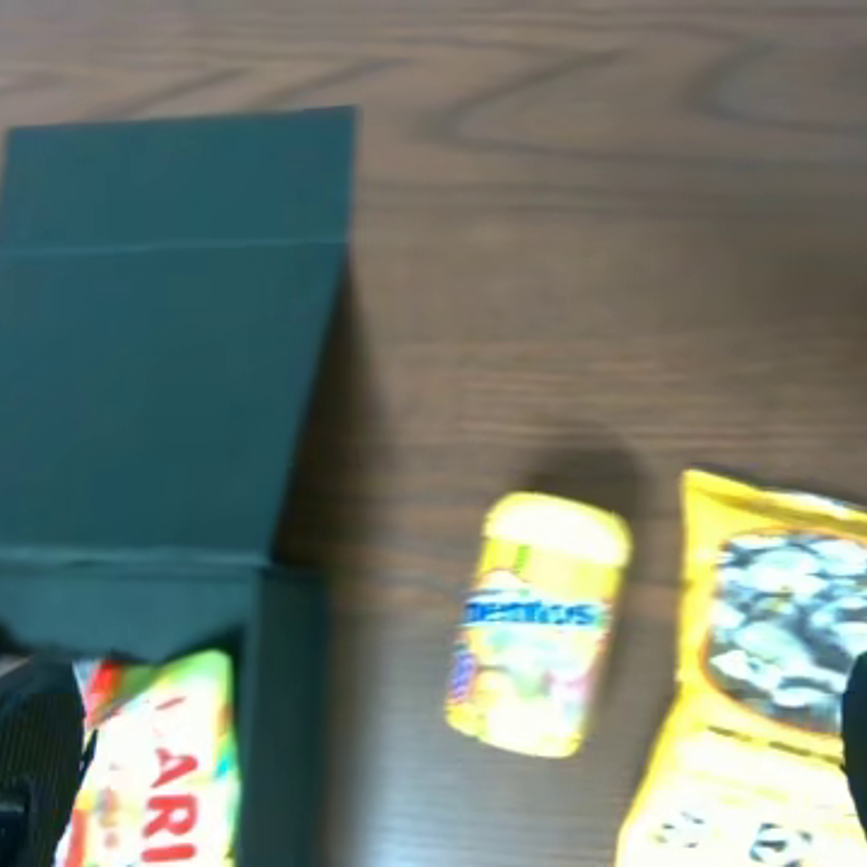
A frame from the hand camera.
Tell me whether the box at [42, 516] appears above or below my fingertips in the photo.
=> The box at [42, 516] appears above the fingertips in the photo.
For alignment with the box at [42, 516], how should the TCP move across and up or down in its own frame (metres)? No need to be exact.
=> Go 0.16 meters left and 0.08 meters down.
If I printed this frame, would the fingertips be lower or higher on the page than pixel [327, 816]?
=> The fingertips are higher in the frame.
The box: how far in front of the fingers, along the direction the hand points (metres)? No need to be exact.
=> Still 0.18 meters.
